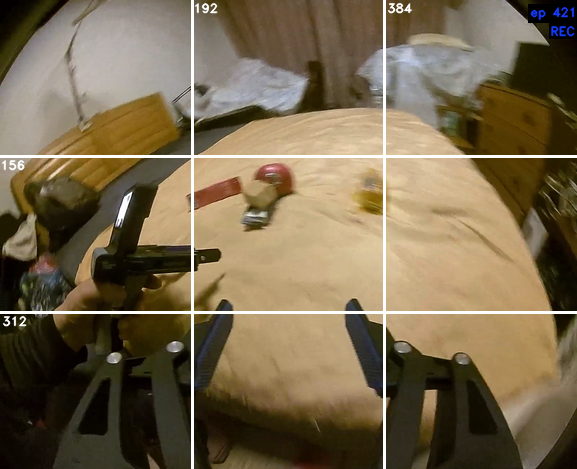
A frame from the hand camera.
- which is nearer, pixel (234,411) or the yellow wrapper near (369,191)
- That would be pixel (234,411).
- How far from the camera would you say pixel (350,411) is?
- Around 6.0 in.
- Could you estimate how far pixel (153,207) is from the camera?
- About 22.7 in.
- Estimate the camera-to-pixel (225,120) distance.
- Close to 62.1 in.
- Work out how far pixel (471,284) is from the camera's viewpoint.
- That's 7.6 in.
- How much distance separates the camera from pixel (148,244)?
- 16.5 in, roughly.
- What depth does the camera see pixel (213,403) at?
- Looks like 7.3 in.
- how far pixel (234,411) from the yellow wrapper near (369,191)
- About 13.8 in, straight-line.
